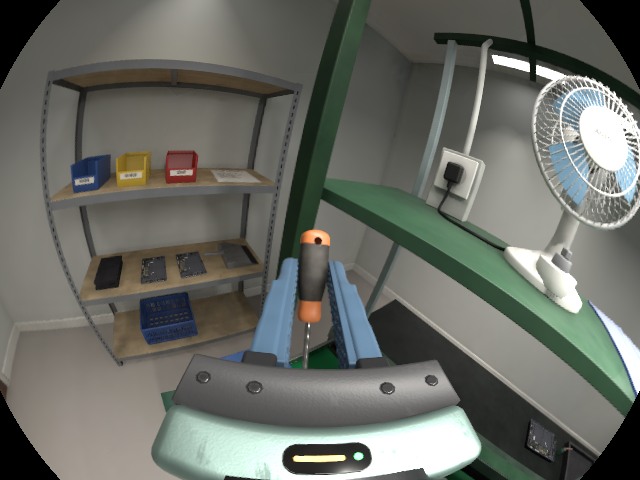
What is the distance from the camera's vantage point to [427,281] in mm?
1971

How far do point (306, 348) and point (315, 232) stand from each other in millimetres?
91

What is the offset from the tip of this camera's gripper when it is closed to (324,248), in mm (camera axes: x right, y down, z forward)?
(9, -17, -9)

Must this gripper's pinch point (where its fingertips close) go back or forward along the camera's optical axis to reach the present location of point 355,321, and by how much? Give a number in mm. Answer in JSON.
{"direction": "back", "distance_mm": 73}

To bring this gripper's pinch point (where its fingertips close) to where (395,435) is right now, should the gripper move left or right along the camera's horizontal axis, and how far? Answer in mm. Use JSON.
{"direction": "right", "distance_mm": 24}

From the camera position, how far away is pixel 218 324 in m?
1.388

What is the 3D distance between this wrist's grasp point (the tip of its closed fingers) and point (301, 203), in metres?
0.158

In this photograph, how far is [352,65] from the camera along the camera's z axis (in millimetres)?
228

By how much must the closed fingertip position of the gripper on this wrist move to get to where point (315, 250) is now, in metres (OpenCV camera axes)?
(0.003, -0.015, -0.011)

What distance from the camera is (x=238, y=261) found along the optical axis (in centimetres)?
128.2

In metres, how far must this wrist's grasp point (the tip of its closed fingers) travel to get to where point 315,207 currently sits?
0.170

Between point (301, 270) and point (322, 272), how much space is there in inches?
0.61

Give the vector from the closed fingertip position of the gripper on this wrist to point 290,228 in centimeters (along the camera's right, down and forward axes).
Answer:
(-4.0, -4.1, 16.7)

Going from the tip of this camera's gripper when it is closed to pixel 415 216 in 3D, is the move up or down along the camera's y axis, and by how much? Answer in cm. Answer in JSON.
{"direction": "up", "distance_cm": 5.8}

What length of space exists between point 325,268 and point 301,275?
1.9 centimetres

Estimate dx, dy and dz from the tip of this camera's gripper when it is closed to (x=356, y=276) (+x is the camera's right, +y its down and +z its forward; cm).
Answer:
(46.6, 43.7, 246.6)

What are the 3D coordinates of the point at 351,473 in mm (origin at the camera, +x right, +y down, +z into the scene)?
(6, 48, 24)

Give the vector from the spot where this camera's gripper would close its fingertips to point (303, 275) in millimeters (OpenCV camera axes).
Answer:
(-6, 3, -14)

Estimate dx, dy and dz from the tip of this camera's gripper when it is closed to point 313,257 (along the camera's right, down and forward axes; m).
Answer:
(0.001, -0.010, -0.012)

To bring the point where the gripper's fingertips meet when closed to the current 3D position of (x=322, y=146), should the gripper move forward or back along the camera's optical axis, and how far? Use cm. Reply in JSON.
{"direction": "forward", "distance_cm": 10.7}
